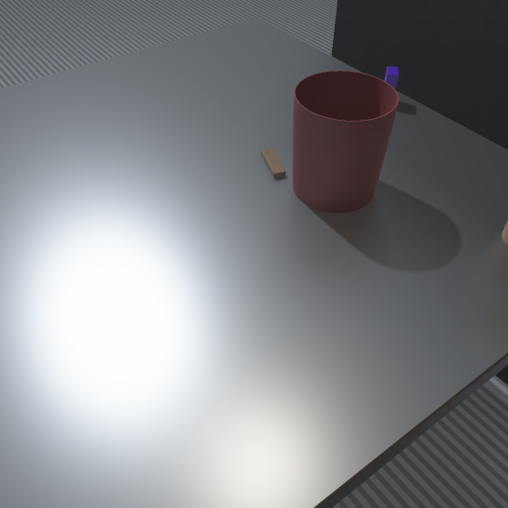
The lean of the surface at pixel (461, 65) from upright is 0°.
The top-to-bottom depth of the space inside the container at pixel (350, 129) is 12.3 cm.
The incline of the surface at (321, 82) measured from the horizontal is 89°.
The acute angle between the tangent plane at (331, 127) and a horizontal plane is 89°.
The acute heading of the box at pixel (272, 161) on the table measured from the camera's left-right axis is 73°.
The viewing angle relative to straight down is 46°.
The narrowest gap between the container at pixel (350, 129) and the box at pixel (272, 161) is 1.1 cm.
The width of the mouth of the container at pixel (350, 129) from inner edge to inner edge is 11.1 cm.
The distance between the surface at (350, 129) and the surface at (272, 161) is 16.5 cm.
